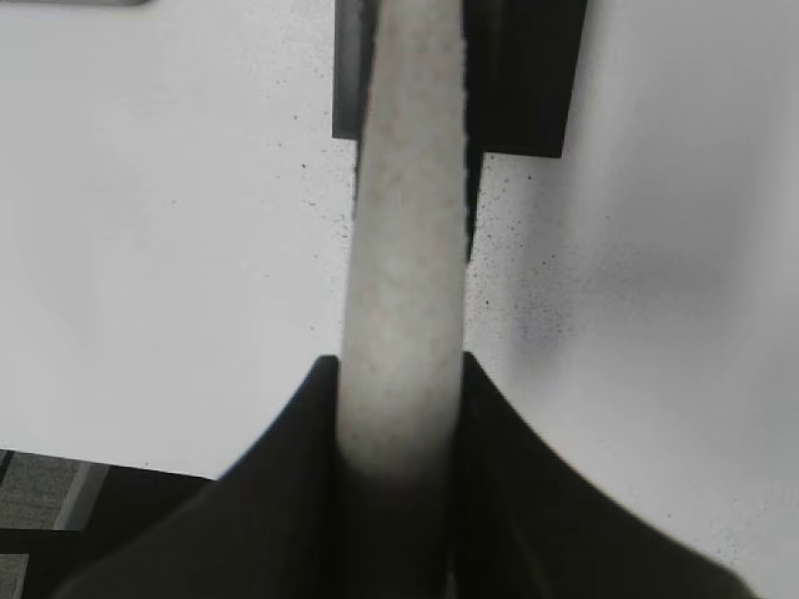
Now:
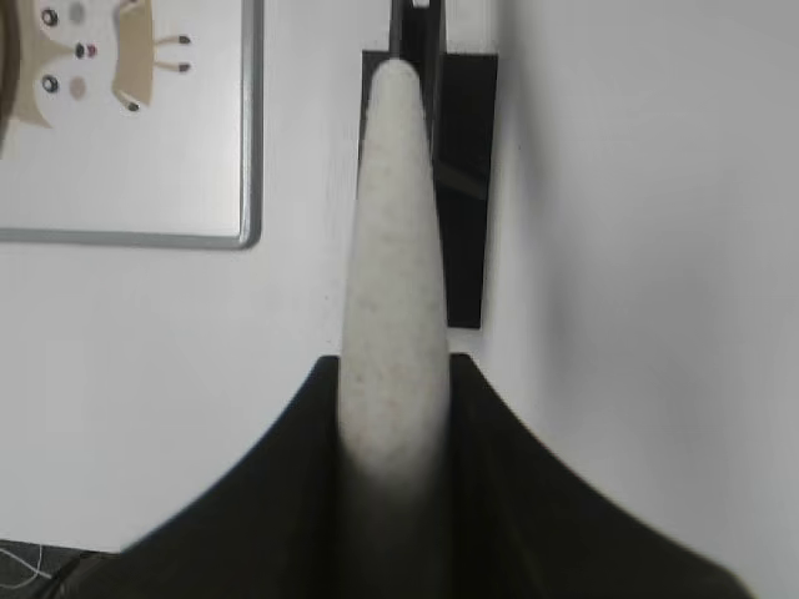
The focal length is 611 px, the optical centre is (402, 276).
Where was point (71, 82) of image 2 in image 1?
out of view
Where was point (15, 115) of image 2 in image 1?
out of view
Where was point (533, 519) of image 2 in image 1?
on the gripper
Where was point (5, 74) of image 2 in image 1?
out of view
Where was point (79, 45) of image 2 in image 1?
out of view
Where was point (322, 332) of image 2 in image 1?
[301, 157]
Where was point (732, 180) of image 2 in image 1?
out of view
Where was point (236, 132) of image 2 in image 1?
out of view
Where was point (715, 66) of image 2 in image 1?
out of view
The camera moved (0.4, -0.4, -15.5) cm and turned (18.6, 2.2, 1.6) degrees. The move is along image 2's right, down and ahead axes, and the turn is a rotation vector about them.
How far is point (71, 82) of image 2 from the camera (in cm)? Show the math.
Same point in image 1: out of view, so can't triangulate
Estimated depth: about 37.1 cm
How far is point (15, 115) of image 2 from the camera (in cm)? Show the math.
Same point in image 1: out of view, so can't triangulate
Estimated depth: about 37.6 cm
